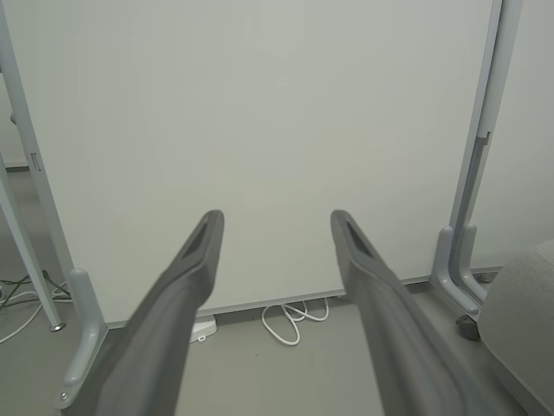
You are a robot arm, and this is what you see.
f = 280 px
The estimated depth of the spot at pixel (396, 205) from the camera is 0.728 m.
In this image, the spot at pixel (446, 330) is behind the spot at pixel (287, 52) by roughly 0.196 m.
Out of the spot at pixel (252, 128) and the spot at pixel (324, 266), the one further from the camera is the spot at pixel (324, 266).
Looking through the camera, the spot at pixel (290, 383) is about 0.641 m away.
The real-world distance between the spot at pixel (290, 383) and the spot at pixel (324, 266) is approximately 0.284 m.
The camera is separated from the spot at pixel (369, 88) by 0.601 m.
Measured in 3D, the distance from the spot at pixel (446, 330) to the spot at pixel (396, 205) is 0.367 m.
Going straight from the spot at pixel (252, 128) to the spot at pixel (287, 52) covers 0.165 m.
